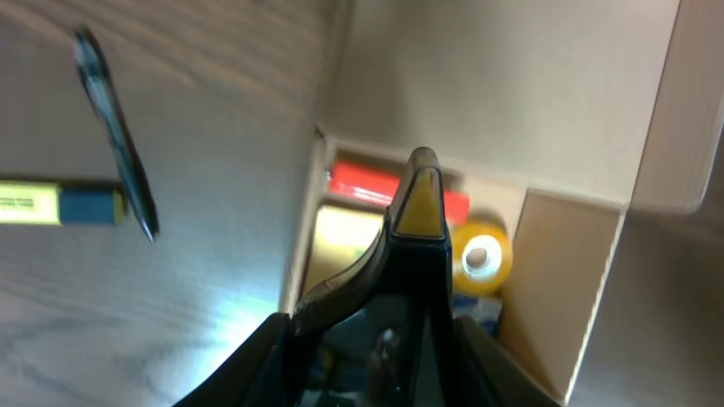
Which one is deeper in the image, the spot at (561, 122) or the spot at (459, 341)? Format: JSON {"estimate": "spot at (561, 122)"}
When you look at this picture and think about how far things are from the camera, which would you say is nearer, the spot at (11, 373) or the spot at (403, 20)? Format: JSON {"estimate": "spot at (403, 20)"}
Taking the spot at (373, 327) as the closer one, how much farther is the spot at (595, 276), in mm? Format: JSON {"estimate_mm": 158}
Estimate the distance from the camera to the spot at (571, 173). Measure in mm. Format: JSON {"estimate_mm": 217}
Estimate how far the spot at (571, 173) lies from the spot at (459, 341) in the physical scene. Measure in mm. Format: JSON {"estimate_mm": 176}
Give the 3D distance separating the spot at (595, 276) and the spot at (373, 327). Measure in mm. Format: JSON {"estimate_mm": 216}
